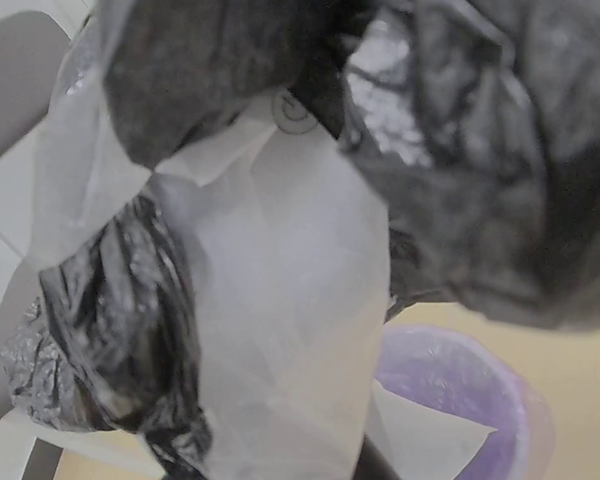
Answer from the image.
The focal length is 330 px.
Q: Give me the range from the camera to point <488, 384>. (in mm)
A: About 283 mm from the camera.
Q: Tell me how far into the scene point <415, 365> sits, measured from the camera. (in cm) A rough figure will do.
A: Roughly 35 cm.
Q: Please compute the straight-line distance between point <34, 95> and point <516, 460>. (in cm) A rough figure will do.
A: Just about 80 cm.
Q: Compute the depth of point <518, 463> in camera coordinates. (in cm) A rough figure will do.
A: Maybe 22 cm.
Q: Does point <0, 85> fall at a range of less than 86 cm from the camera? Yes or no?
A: yes
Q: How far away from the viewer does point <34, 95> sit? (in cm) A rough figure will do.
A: About 43 cm from the camera.
